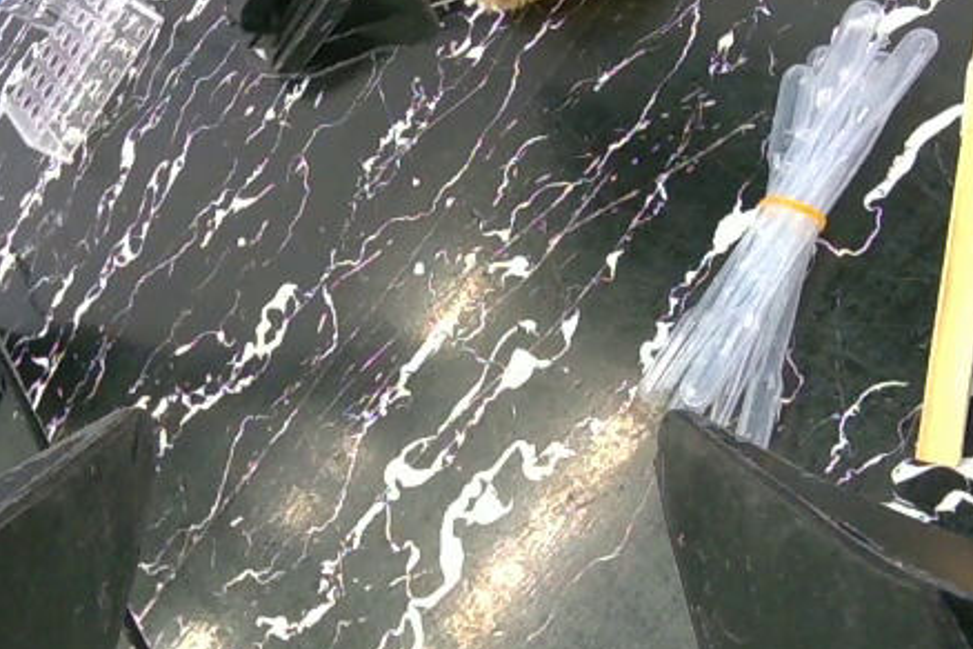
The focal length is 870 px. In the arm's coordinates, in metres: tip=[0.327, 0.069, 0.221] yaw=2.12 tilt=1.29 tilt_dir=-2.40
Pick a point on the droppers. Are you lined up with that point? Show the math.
Droppers: at (783, 252)
Spot straight below the gripper: (731, 538)
Error right in the image ≈ 0.039 m
Error up in the image ≈ 0.094 m
Image right, in the arm's axes = (cos(yaw), sin(yaw)) = (cos(2.12), sin(2.12)) = (-0.522, 0.853)
Image up, in the arm's axes = (-sin(yaw), cos(yaw)) = (-0.853, -0.522)
Move = error right × image right + error up × image up = 0.039 × (-0.522, 0.853) + 0.094 × (-0.853, -0.522) = (-0.101, -0.016) m
Goal = tip + move = (0.327, 0.069) + (-0.101, -0.016) = (0.226, 0.053) m
Distance to move = √((-0.101)² + (-0.016)²) = 0.102 m
Lined up (within 0.02 m)? 0.102 ≥ 0.02, so no
